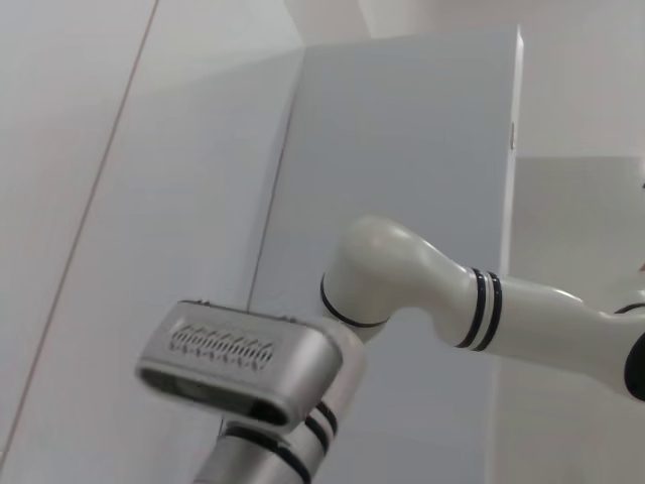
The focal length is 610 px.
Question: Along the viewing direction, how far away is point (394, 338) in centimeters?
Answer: 84.7

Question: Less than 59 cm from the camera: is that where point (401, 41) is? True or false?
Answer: False.

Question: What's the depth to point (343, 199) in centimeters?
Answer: 96.0

